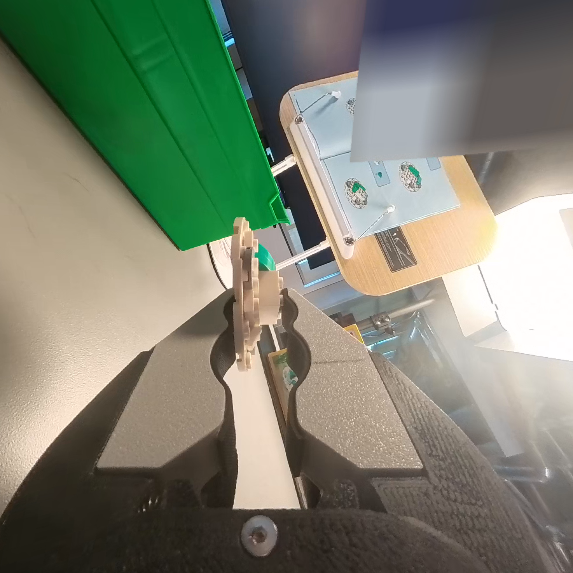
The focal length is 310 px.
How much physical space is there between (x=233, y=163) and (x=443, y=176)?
36.8cm

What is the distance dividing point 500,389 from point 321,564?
5.308 meters

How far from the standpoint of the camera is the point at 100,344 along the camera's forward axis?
13.7cm

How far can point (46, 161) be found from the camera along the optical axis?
0.154 m

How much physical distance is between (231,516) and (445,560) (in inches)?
1.31

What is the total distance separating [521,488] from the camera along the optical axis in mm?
4389

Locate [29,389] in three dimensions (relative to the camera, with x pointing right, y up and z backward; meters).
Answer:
(-0.088, -0.035, -0.096)

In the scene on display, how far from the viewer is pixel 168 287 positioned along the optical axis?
233 millimetres

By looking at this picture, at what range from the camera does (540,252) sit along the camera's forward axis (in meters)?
0.447

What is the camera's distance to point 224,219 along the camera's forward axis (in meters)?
0.264

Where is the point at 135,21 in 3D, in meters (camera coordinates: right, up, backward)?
(-0.077, 0.131, -0.166)

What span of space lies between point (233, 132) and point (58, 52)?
9.8 cm

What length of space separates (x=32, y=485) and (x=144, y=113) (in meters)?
0.205

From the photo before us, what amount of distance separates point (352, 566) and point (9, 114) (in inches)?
8.18

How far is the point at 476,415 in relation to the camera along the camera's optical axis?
4.764m

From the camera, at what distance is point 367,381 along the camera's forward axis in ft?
0.276

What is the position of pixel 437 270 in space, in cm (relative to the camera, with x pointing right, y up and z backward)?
(19.9, 1.8, -44.3)

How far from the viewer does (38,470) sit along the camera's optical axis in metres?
0.056
